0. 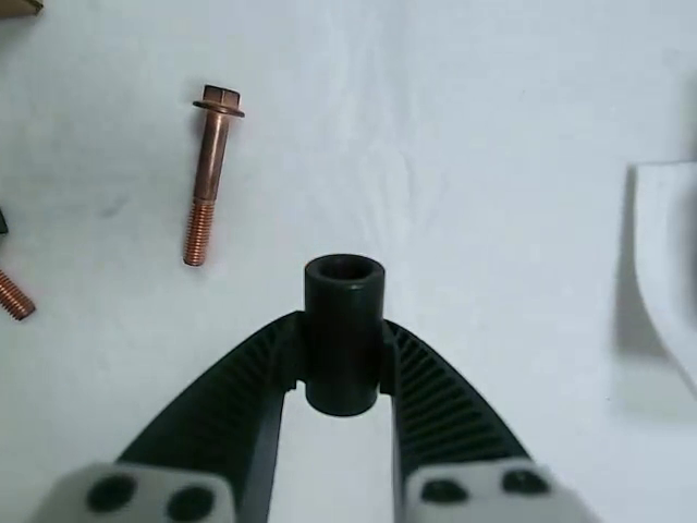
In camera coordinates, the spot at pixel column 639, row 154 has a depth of 21.2 cm.
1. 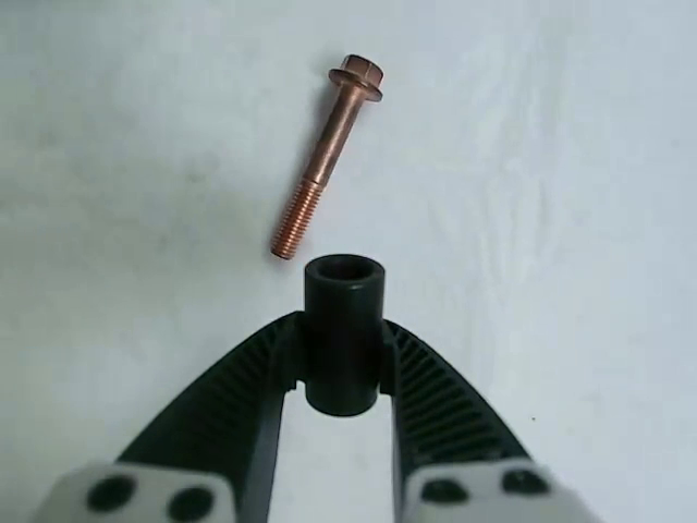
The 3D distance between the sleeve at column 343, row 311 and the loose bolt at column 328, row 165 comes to 7.7 cm.
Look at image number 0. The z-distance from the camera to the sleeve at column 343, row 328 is 11.8 cm.
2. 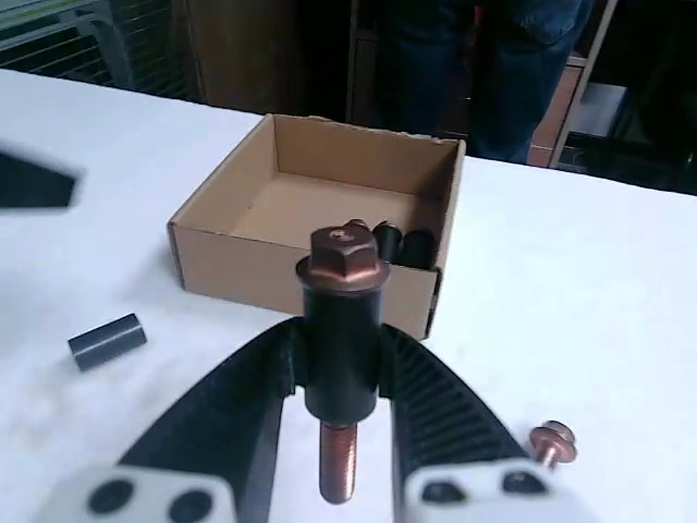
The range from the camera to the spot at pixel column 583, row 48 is 103.1 cm.
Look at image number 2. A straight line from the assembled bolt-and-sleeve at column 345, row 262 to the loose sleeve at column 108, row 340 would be 18.7 cm long.
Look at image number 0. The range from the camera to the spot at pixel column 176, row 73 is 20.5 cm.
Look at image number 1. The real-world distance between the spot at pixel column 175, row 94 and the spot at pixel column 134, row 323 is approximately 8.5 cm.
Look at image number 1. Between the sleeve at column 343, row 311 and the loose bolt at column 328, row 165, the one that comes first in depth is the sleeve.
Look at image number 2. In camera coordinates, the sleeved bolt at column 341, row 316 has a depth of 11.5 cm.
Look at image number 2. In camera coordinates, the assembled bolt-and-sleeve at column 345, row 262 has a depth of 11.2 cm.
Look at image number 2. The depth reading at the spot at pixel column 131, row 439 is 22.2 cm.
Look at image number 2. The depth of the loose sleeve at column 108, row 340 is 24.8 cm.
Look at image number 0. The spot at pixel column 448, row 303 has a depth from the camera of 22.0 cm.
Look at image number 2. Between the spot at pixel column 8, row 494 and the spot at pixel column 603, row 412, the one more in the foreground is the spot at pixel column 8, row 494.
